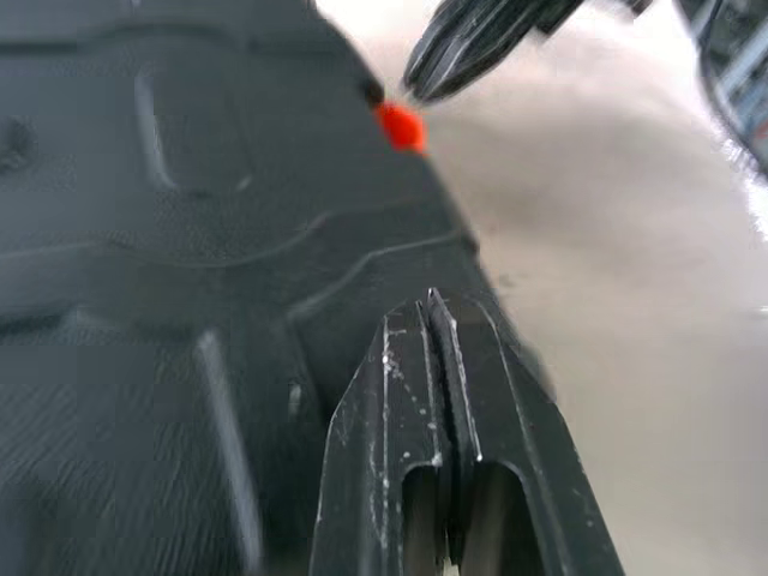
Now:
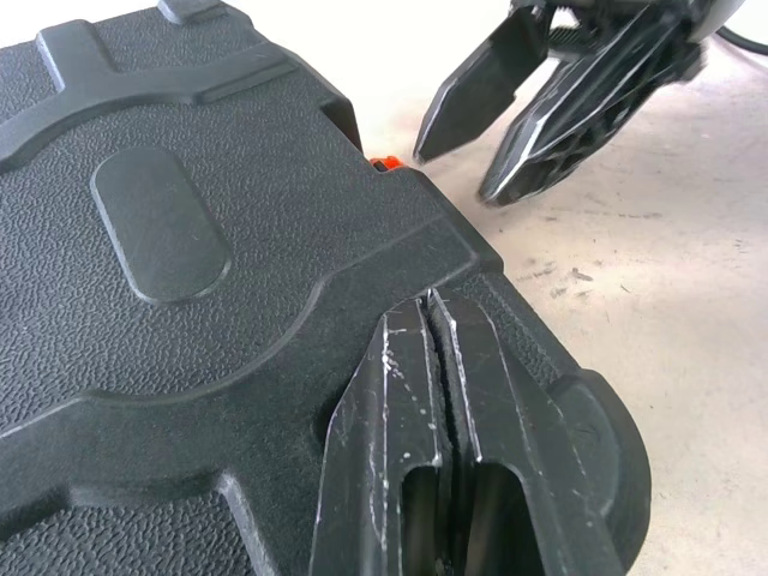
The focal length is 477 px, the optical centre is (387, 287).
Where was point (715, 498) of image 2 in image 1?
hidden
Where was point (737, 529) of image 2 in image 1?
hidden
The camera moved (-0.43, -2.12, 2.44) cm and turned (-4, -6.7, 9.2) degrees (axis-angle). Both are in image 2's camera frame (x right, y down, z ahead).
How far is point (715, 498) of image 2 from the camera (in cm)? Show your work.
Same point in image 1: hidden, so can't triangulate
Depth by eye: about 12.4 cm
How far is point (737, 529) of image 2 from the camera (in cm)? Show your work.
Same point in image 1: hidden, so can't triangulate
Depth by eye: about 12.0 cm
